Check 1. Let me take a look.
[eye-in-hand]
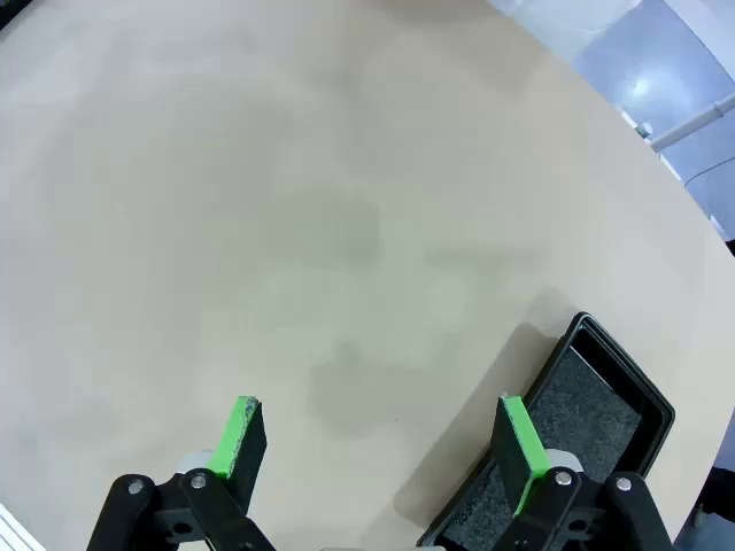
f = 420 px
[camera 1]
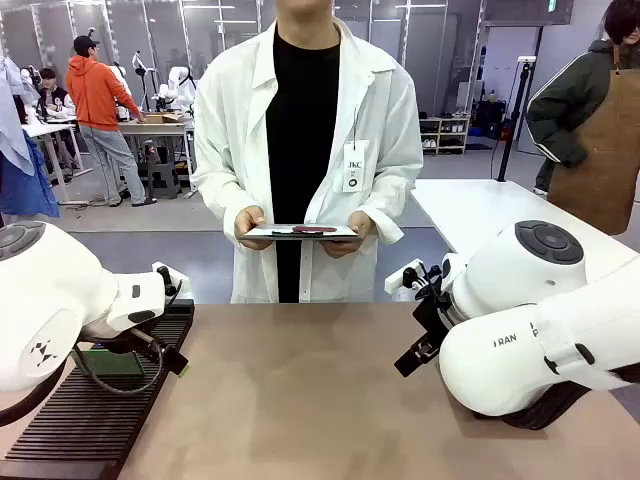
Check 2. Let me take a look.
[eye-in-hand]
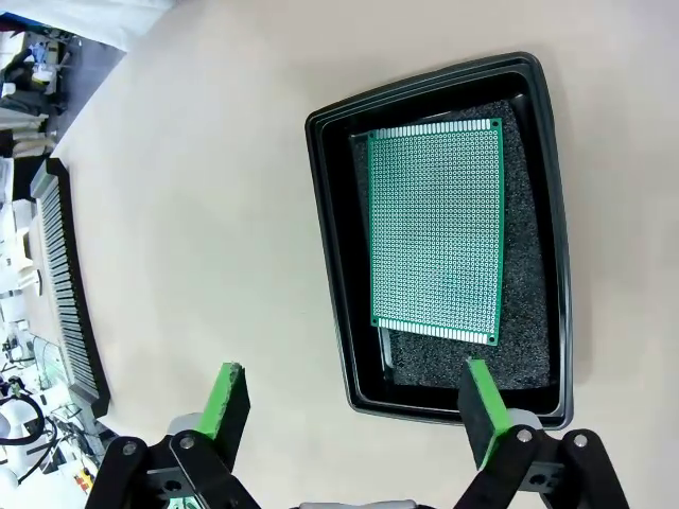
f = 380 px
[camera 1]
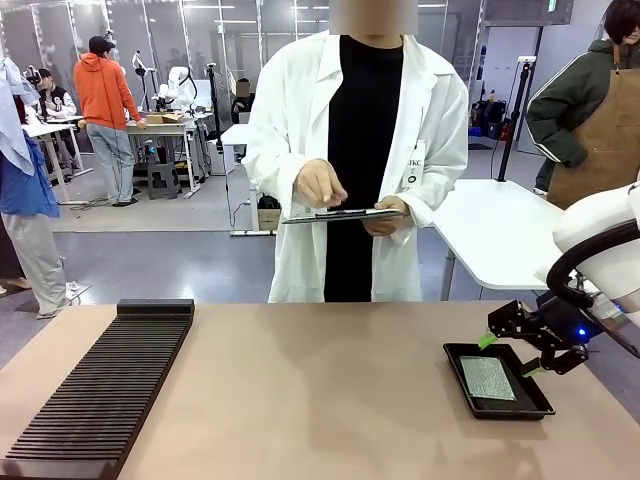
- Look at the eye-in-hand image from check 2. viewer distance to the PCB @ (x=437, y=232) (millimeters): 207
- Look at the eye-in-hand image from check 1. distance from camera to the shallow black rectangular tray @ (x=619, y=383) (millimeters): 266
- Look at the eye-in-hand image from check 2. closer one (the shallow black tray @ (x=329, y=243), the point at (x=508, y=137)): point at (x=508, y=137)
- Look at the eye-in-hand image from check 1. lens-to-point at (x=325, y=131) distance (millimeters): 268
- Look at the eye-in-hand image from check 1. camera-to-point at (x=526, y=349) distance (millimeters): 270
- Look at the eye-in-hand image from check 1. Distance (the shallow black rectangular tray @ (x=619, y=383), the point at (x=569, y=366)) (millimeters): 51
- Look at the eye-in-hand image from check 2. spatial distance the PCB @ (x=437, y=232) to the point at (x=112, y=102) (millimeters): 471
